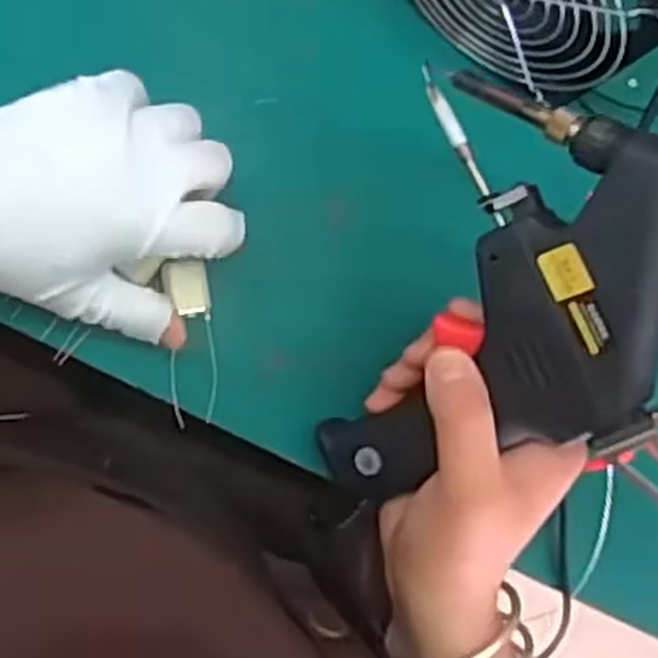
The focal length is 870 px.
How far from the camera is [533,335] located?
1.148ft

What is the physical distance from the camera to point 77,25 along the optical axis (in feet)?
1.396

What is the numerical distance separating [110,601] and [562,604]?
23.2cm

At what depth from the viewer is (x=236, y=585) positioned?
0.326m

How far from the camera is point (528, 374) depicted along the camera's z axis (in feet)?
1.161

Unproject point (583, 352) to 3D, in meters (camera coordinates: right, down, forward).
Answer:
(0.088, 0.007, 0.341)

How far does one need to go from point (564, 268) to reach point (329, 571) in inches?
8.27

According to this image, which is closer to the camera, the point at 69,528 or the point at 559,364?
the point at 69,528

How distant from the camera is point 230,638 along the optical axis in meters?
0.308

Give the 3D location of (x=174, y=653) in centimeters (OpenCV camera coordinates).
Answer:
(-5.3, 10.6, 29.4)

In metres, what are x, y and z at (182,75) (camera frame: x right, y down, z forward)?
(-0.075, -0.130, 0.432)

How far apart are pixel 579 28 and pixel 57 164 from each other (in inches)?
8.74

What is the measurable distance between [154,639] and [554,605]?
0.218 metres

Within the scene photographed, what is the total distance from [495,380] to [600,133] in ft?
0.328

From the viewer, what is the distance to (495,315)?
35.7 centimetres

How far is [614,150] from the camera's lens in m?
0.323

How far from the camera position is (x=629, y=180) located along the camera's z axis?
322 millimetres

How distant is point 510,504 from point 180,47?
26.2cm

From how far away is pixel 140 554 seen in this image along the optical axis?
314 mm
